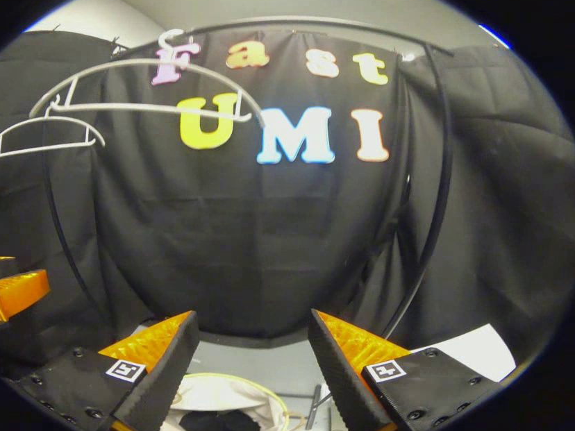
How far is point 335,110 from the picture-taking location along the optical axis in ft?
3.177

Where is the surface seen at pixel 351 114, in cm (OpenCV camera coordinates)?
(33.4, -56.9, 97.5)

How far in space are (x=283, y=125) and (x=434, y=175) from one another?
75.0cm

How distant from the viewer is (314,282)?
3.475 feet

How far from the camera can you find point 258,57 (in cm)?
91.9

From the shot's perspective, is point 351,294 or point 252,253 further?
point 351,294

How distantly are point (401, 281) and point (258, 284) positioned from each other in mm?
734

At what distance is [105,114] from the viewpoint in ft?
2.379

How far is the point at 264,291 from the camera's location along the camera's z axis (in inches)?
40.77

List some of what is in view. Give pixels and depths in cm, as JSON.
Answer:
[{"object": "grey floor", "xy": [288, 370], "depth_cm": 94.6}]

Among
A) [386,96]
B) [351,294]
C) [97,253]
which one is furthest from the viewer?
[351,294]

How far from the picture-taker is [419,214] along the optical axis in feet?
2.970

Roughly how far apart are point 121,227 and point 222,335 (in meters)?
0.904

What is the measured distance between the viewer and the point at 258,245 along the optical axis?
0.995m

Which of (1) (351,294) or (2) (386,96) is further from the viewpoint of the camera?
(1) (351,294)

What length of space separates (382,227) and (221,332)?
1.118m

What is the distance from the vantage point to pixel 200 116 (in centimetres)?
90.2

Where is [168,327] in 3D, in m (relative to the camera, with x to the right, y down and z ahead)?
(-0.071, 0.079, 0.106)
